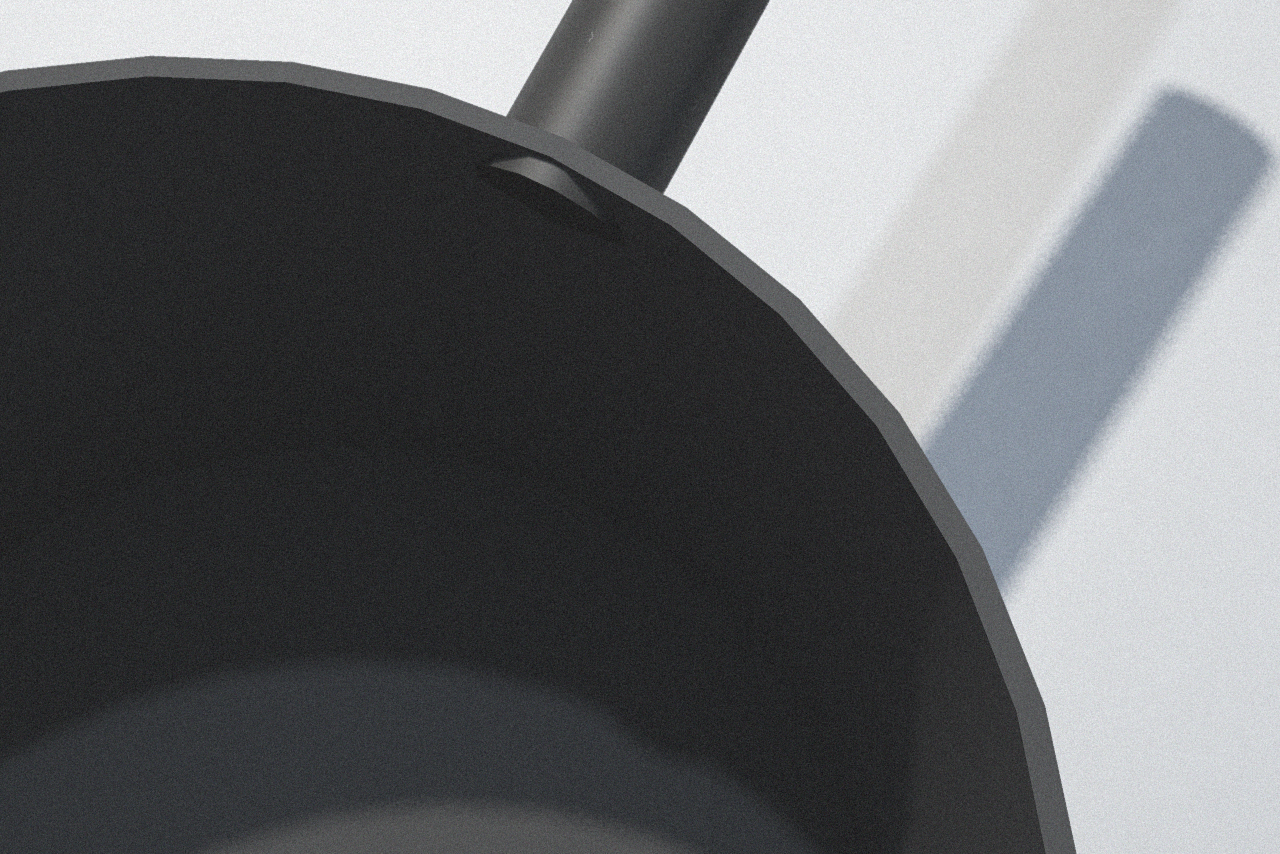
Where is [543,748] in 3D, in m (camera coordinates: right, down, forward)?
(-0.016, 0.055, 0.272)

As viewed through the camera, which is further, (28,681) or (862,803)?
(28,681)

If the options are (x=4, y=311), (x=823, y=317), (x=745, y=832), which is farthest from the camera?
(x=823, y=317)

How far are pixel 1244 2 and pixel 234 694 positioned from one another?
24.5 centimetres

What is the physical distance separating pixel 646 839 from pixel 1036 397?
0.11 m

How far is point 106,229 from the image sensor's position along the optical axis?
222 millimetres

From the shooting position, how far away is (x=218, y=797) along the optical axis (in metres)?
0.27

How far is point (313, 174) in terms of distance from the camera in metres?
0.21

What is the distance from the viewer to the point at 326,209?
0.22 m

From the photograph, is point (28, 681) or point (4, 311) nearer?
point (4, 311)

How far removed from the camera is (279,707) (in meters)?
0.28

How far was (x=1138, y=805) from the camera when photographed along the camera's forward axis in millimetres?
271

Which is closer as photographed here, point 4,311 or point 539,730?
point 4,311

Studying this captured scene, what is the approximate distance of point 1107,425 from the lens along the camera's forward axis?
29.8 cm

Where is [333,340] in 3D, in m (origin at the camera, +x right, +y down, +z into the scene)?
(-0.049, -0.014, 0.255)

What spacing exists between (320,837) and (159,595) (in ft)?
0.17

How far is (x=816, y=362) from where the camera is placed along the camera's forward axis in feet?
0.58

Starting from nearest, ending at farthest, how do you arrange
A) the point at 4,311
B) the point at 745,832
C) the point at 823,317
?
the point at 4,311 < the point at 745,832 < the point at 823,317

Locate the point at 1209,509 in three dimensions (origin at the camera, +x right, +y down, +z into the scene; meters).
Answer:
(0.104, 0.015, 0.291)

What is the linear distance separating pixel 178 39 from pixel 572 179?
179mm

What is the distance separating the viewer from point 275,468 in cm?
29.3

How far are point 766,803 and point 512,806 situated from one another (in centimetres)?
4.3
